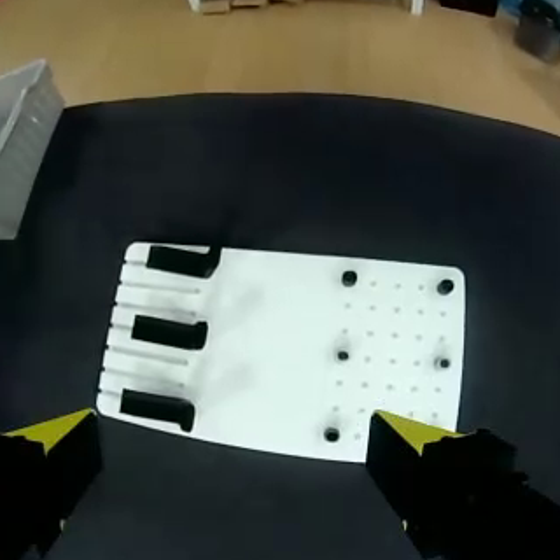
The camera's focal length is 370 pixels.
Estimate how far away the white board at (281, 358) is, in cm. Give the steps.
True size ~ 16.1 cm
Opposite edges: (273, 452), (292, 252)
Size in the image = sqrt((292 - 273)**2 + (452 - 252)**2) = 201 px
Distance from the camera = focal length * true size / size in the image = 370 * 16.1 / 201 = 29.6 cm
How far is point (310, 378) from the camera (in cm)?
27.4
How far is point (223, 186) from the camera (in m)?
0.339
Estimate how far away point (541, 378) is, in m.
0.236
